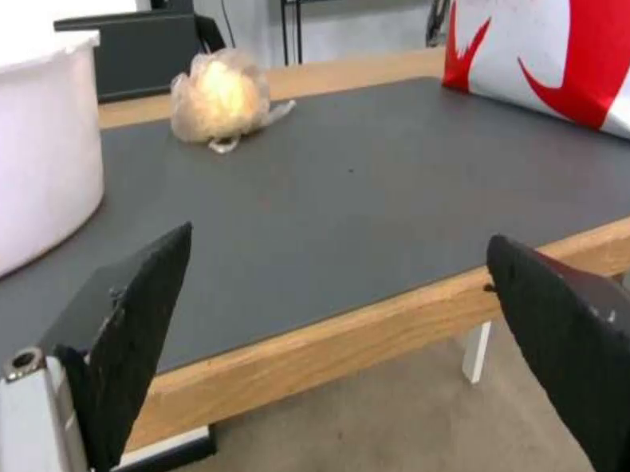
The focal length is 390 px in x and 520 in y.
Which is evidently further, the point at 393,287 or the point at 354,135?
the point at 354,135

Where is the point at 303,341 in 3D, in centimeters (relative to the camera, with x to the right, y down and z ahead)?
(-0.6, 3.9, 19.2)

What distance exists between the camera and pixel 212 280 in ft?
0.75

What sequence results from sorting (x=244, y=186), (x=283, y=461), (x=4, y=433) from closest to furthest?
(x=4, y=433), (x=244, y=186), (x=283, y=461)

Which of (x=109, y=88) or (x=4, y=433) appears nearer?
(x=4, y=433)

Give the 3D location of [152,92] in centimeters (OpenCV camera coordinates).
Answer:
(-26.8, -17.9, 63.9)

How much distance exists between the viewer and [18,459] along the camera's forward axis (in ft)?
0.20

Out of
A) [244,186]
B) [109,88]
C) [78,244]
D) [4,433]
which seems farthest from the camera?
[109,88]

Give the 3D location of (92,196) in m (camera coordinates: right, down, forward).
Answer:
(-0.170, -0.023, 0.292)

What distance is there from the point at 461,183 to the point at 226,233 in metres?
0.19

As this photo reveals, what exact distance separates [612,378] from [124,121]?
0.56m

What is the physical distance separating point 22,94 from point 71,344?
20.1 cm

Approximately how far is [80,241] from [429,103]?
1.356 ft

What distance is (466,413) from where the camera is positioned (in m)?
1.17

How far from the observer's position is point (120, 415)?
0.09 m

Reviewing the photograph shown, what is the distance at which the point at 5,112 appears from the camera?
21.4 cm

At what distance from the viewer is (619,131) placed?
1.148ft

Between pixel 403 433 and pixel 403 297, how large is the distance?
1.02 m

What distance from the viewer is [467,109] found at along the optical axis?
469 mm

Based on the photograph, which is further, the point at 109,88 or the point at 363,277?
the point at 109,88

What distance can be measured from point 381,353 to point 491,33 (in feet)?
1.15

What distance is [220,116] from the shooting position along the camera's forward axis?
1.292 feet

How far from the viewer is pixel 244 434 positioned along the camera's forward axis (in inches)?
44.55
